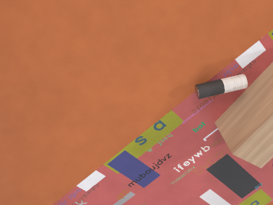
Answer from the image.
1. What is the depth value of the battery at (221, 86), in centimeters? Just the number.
38.1
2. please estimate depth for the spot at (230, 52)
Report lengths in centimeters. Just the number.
37.5
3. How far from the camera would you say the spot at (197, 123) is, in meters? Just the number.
0.421
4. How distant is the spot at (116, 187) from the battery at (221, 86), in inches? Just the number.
6.6
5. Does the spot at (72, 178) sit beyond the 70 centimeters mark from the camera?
nope
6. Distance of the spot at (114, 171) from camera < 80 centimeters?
yep
